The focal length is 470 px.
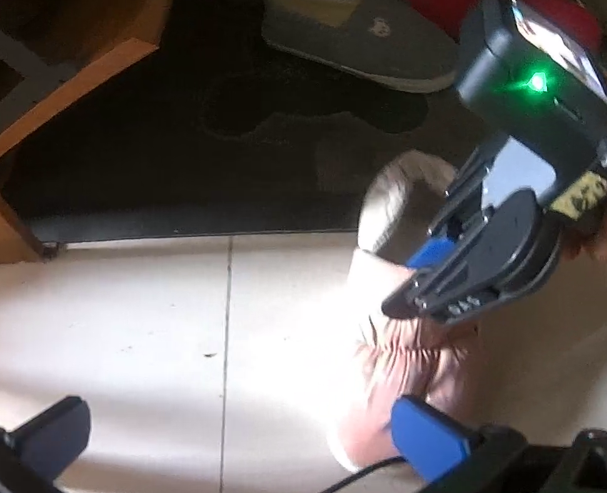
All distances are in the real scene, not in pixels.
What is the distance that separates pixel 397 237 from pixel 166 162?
28.0 centimetres

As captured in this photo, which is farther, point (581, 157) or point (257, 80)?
point (257, 80)

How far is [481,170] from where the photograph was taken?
0.811 feet

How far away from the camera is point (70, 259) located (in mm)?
433

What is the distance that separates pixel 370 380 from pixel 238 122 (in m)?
0.334

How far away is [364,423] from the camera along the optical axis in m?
0.303

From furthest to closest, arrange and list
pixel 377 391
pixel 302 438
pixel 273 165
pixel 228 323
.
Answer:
pixel 273 165 → pixel 228 323 → pixel 302 438 → pixel 377 391

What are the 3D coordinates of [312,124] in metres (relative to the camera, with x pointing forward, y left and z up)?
(0.514, -0.012, 0.137)

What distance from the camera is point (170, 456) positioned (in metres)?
0.344

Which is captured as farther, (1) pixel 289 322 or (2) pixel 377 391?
(1) pixel 289 322

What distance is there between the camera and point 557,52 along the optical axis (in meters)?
0.141

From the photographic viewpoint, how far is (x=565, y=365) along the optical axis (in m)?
0.383

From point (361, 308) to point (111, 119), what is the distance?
1.299 feet

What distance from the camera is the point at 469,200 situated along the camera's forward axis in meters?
0.259

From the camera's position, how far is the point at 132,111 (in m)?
0.531

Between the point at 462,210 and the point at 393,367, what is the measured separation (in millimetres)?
114

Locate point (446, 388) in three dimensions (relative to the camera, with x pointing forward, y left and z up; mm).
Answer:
(315, -105, -100)

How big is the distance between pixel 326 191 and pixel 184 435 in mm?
268

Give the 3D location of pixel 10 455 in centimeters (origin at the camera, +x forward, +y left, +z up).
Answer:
(7.3, 5.8, -4.1)

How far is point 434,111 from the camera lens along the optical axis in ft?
1.733

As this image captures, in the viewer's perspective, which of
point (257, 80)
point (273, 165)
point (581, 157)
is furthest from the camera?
point (257, 80)
